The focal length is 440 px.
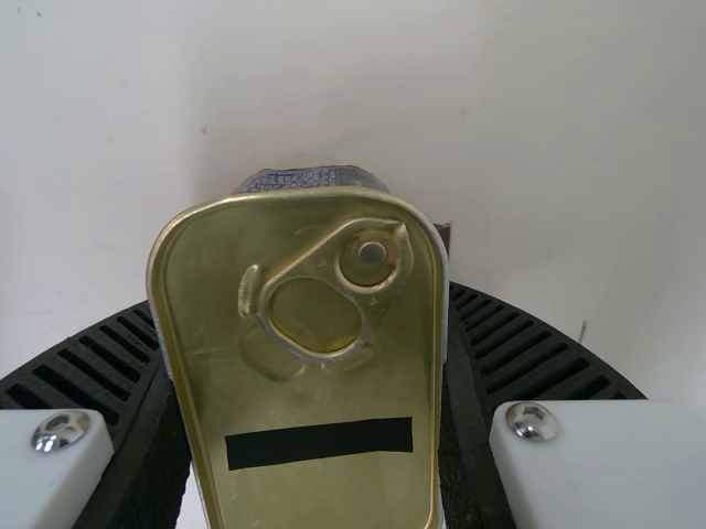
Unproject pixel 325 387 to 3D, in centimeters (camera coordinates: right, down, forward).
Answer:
(-0.6, 2.4, 8.6)

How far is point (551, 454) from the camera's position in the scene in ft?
0.188

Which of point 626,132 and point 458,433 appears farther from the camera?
point 626,132

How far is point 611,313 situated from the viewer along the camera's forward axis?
0.527ft

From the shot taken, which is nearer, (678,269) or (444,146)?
(444,146)

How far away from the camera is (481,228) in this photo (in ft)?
0.473

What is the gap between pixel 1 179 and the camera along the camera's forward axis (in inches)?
4.78

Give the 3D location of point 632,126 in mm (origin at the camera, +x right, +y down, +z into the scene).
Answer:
(89, -44, 137)

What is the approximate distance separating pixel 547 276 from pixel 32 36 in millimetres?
169

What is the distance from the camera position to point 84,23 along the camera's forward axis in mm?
111

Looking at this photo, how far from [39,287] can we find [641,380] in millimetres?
223

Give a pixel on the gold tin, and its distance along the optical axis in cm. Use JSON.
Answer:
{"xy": [331, 386], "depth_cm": 8.6}

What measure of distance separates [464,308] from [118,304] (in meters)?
0.109

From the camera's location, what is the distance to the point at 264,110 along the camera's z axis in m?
0.124

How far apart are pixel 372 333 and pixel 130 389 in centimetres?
4.5

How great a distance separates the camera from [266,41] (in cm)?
11.7

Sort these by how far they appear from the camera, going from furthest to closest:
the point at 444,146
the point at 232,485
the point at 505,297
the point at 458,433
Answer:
the point at 505,297, the point at 444,146, the point at 232,485, the point at 458,433

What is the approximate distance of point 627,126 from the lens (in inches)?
5.40
